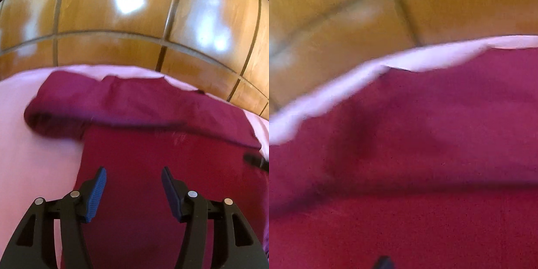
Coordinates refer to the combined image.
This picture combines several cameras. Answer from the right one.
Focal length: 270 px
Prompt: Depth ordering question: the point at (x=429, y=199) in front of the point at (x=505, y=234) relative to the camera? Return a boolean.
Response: false

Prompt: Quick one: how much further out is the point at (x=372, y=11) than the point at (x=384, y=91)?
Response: 11.6 cm

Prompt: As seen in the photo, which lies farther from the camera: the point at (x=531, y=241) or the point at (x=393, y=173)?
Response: the point at (x=393, y=173)

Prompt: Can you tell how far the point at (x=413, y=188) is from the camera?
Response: 17.3 cm

